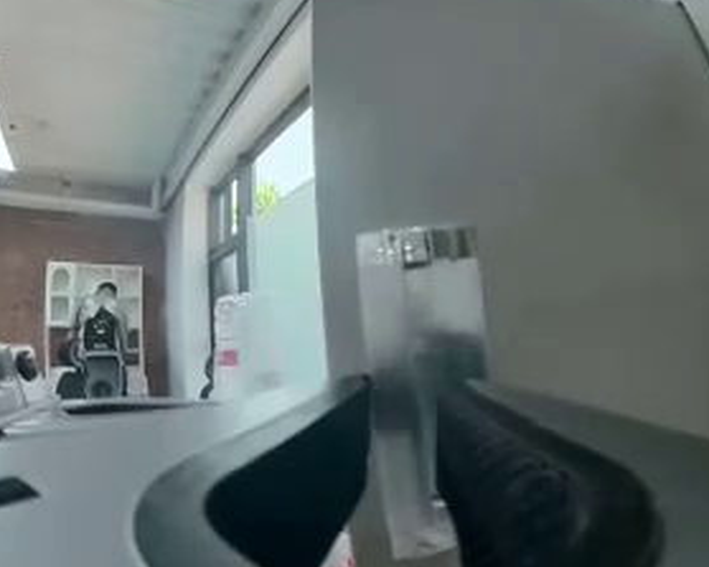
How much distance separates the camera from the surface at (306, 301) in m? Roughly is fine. Around 2.2 m.
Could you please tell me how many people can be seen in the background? One person.
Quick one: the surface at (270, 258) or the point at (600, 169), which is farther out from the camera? The surface at (270, 258) is more distant.
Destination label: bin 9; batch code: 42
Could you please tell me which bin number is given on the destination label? The destination label gives bin 9.
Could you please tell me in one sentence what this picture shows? A gripper with dark fingers holds a pale, shiny, strip-like object in front of a large grey surface, with a bright room in the background.
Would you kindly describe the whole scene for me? In the foreground, two dark gripper fingers are around a pale, shiny object, and a large plain grey surface fills much of the right side. On the left, a room opens up with windows, a reddish-brown wall and a white shelving unit. Someone is standing near the shelves, and some greenery shows through a window.
